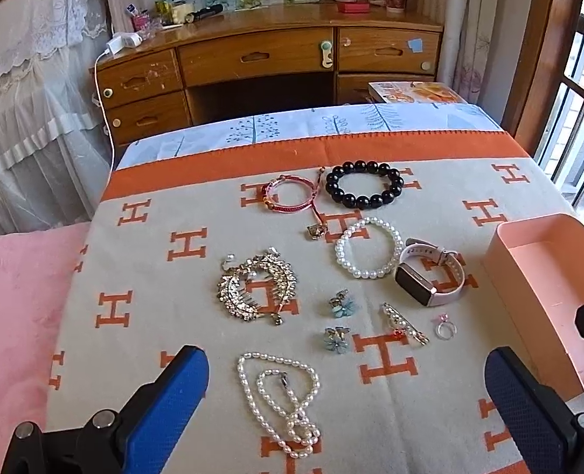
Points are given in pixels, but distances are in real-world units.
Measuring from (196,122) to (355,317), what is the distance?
1041 millimetres

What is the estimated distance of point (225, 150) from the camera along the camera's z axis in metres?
0.484

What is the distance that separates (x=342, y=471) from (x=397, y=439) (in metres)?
0.048

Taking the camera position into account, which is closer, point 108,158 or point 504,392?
point 504,392

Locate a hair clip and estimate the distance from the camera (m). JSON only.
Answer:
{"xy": [403, 325], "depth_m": 0.264}

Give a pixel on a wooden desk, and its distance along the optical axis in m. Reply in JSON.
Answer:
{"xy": [270, 58], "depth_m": 0.938}

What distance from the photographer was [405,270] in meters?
0.280

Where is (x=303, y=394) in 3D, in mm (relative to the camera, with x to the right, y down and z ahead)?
(6, 123, 239)

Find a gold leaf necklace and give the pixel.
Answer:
(255,287)

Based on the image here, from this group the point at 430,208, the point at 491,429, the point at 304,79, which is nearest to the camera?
the point at 491,429

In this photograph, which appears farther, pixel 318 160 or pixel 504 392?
pixel 318 160

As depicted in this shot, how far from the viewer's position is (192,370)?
101 mm

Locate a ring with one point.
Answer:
(445,327)

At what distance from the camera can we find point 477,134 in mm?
464

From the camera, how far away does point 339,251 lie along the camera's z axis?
32.6 cm

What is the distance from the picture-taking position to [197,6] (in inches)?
47.10

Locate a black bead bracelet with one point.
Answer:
(363, 184)

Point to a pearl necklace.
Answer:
[279,403]

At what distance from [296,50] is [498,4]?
0.656 meters

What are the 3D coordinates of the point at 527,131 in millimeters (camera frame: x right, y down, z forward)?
(688, -334, 774)

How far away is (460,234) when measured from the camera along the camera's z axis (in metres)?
0.329

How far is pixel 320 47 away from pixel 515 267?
0.917m

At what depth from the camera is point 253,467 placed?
8.01 inches
